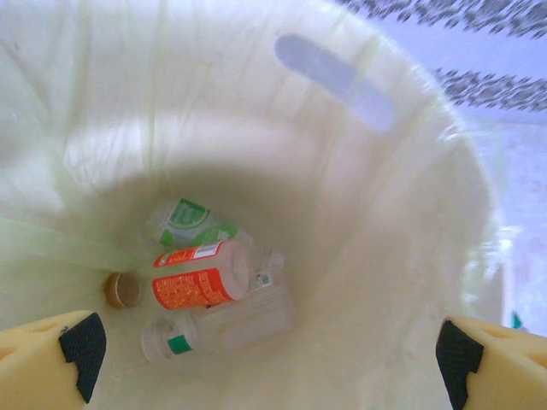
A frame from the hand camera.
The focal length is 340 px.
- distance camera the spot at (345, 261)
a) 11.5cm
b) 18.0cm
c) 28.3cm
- c
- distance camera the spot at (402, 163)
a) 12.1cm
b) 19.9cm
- b
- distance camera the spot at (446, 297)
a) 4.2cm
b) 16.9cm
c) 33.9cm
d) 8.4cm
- b
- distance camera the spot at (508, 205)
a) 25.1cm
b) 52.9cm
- b
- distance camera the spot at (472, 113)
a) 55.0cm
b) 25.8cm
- a
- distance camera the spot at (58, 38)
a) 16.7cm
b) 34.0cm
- a
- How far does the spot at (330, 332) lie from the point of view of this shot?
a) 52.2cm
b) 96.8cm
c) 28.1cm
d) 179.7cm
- c
